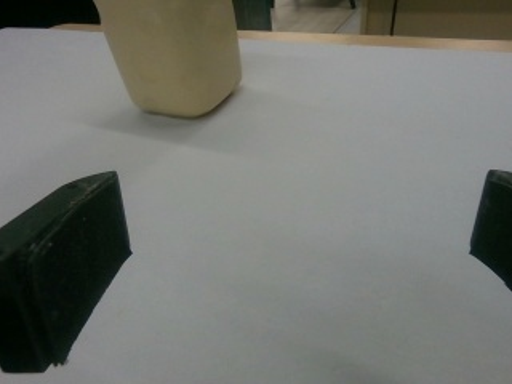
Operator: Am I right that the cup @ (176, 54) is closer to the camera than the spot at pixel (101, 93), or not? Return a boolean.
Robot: true
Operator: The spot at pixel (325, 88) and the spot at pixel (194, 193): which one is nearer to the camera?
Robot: Looks like the spot at pixel (194, 193).
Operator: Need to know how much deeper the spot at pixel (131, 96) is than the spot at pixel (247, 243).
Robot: It's 122 mm deeper.
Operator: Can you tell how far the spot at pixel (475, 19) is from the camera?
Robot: The camera is 1225 mm from the spot at pixel (475, 19).
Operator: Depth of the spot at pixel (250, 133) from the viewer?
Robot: Close to 263 mm.
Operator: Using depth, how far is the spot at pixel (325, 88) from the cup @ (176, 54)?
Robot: About 131 mm apart.
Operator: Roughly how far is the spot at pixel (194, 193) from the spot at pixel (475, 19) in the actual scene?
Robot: Straight line: 1459 mm.
